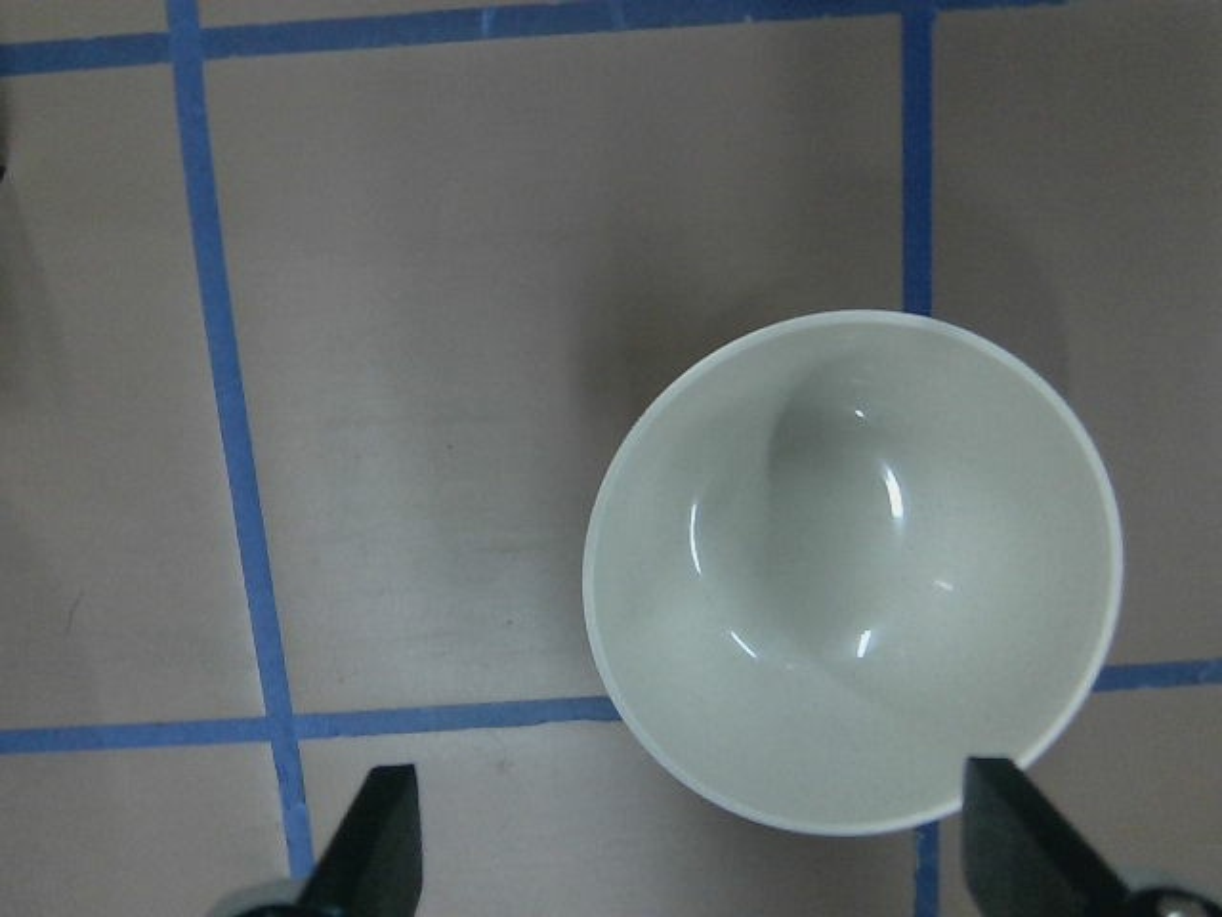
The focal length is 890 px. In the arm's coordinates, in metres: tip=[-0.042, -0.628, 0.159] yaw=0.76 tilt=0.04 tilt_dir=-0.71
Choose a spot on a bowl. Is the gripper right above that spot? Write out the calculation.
Bowl: pixel (854, 564)
Going straight down, the gripper lands at: (652, 561)
Gap right in the picture ≈ 0.072 m
Gap up in the picture ≈ -0.005 m
Picture right, in the arm's axes = (cos(yaw), sin(yaw)) = (cos(0.76), sin(0.76)) = (0.725, 0.689)
Picture up, in the arm's axes = (-sin(yaw), cos(yaw)) = (-0.689, 0.725)
Move = gap right · picture right + gap up · picture up = 0.072 · (0.725, 0.689) + (-0.005) · (-0.689, 0.725) = (0.056, 0.046) m
New position = tip + move = (-0.042, -0.628) + (0.056, 0.046) = (0.014, -0.582) m
Distance to move = √(0.056² + 0.046²) = 0.072 m
Lined up (within 0.02 m)? 0.072 ≥ 0.02, so no
